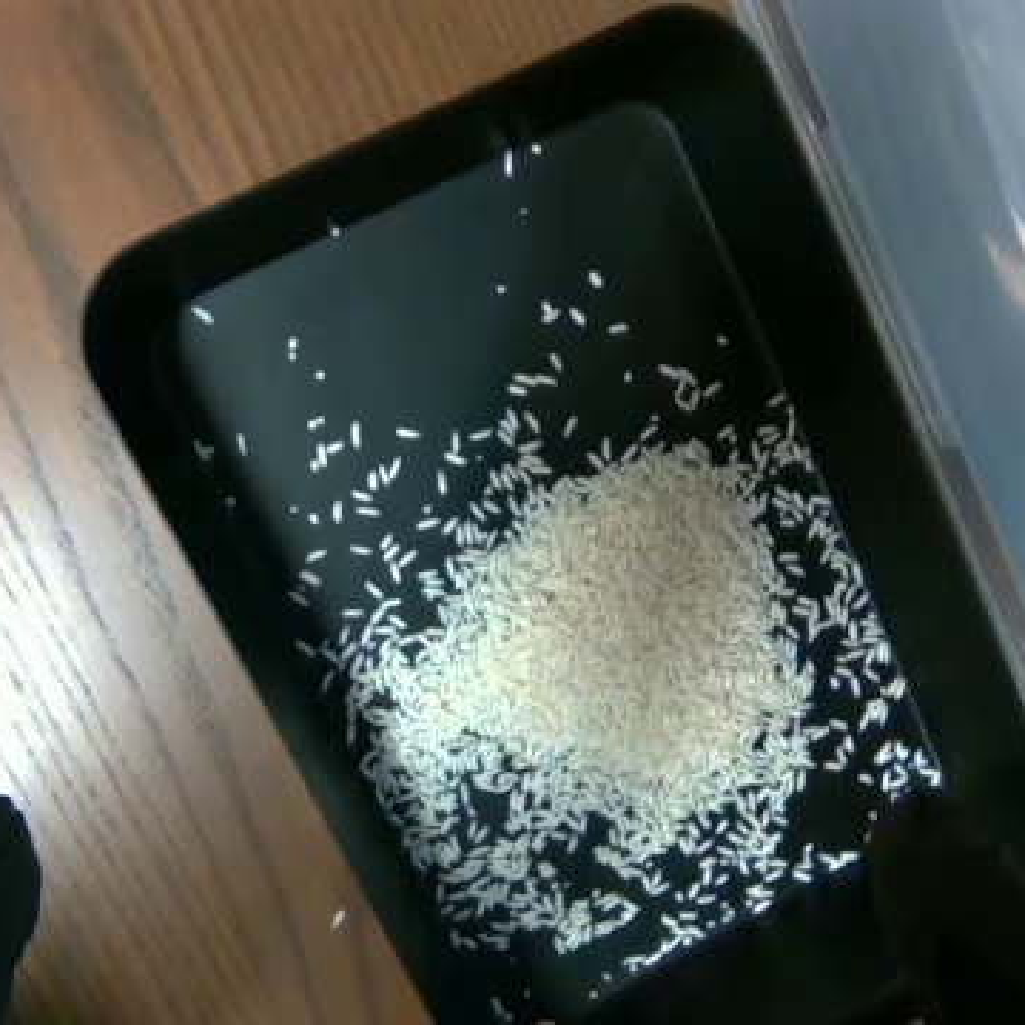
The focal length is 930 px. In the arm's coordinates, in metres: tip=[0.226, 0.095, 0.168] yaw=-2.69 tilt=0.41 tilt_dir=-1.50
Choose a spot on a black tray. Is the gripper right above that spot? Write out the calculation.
Black tray: pixel (653, 112)
Spot straight below the gripper: (346, 587)
Error right in the picture ≈ 0.086 m
Error up in the picture ≈ 0.137 m
Picture right, in the arm's axes = (cos(yaw), sin(yaw)) = (cos(-2.69), sin(-2.69)) = (-0.900, -0.436)
Picture up, in the arm's axes = (-sin(yaw), cos(yaw)) = (0.436, -0.900)
Move = error right × picture right + error up × picture up = 0.086 × (-0.900, -0.436) + 0.137 × (0.436, -0.900) = (-0.018, -0.161) m
Goal = tip + move = (0.226, 0.095) + (-0.018, -0.161) = (0.208, -0.066) m
Length of the move = √((-0.018)² + (-0.161)²) = 0.162 m
Lined up (within 0.02 m)? 0.162 ≥ 0.02, so no
